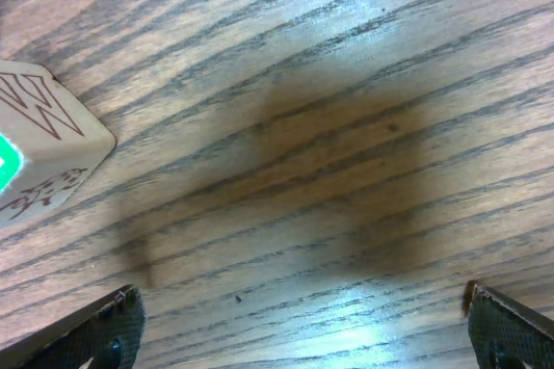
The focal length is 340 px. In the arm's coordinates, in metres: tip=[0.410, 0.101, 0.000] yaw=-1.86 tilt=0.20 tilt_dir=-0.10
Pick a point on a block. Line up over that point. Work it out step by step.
Block: pixel (45, 141)
Spot straight below the gripper: (305, 289)
Gap right in the image ≈ -0.056 m
Gap up in the image ≈ 0.048 m
Image right, in the arm's axes = (cos(yaw), sin(yaw)) = (cos(-1.86), sin(-1.86)) = (-0.285, -0.958)
Image up, in the arm's axes = (-sin(yaw), cos(yaw)) = (0.958, -0.285)
Move = gap right × image right + gap up × image up = -0.056 × (-0.285, -0.958) + 0.048 × (0.958, -0.285) = (0.062, 0.040) m
New position = tip + move = (0.410, 0.101) + (0.062, 0.040) = (0.472, 0.141) m
Length of the move = √(0.062² + 0.040²) = 0.074 m
Lined up before the move (within 0.02 m)? 0.074 ≥ 0.02, so no
